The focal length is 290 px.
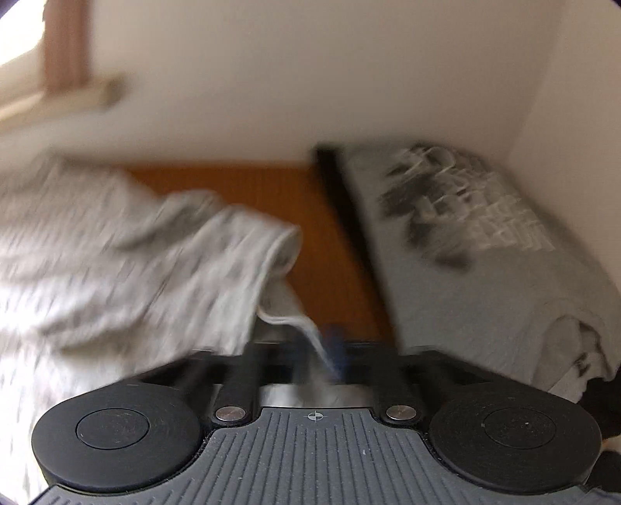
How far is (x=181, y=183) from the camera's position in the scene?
0.30 meters

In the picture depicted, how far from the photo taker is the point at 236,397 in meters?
0.06

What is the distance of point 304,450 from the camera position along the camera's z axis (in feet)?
0.15

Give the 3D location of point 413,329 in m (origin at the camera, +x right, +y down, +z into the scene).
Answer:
(0.061, 0.044, 0.176)

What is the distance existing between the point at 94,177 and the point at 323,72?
0.914ft

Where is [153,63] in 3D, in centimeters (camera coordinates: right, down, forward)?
(-16.8, -20.3, 21.4)

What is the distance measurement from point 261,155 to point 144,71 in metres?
0.17

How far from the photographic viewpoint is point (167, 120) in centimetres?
26.3

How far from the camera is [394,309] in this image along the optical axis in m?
0.19

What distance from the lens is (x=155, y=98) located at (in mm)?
241

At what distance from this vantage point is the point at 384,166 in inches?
12.35

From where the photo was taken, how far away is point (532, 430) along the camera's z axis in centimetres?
4.1

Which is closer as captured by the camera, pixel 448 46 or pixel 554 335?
pixel 554 335

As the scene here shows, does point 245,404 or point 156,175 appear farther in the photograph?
point 156,175

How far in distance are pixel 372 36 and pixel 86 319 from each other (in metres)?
0.37

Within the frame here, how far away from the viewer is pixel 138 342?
12.9cm

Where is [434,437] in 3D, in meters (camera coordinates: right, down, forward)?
(0.023, 0.034, 0.046)

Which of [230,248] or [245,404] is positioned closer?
[245,404]

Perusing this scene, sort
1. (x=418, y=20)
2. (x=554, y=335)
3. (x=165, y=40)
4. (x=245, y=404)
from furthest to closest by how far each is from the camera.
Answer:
1. (x=418, y=20)
2. (x=165, y=40)
3. (x=554, y=335)
4. (x=245, y=404)

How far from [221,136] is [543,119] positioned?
17.25 inches

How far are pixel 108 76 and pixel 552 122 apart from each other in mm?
557

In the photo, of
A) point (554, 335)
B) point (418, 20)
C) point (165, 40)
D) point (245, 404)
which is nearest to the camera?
point (245, 404)

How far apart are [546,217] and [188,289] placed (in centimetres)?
43.0
